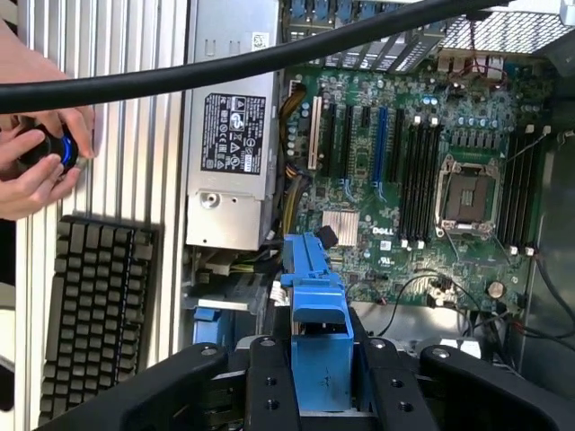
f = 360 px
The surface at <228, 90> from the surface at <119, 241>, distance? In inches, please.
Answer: 10.2
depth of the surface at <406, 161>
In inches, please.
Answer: 17.4
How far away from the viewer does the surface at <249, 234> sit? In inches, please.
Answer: 12.0
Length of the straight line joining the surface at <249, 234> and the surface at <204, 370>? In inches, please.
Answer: 8.4
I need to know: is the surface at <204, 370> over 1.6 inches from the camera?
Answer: Yes.
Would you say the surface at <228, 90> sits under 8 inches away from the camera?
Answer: No.
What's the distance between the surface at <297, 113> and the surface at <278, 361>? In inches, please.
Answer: 15.1
